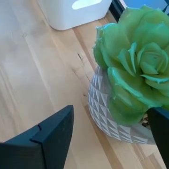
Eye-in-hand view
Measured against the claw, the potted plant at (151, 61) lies right.
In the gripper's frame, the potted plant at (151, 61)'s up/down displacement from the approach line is 32 millimeters up.
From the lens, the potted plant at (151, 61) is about 115 millimeters away.
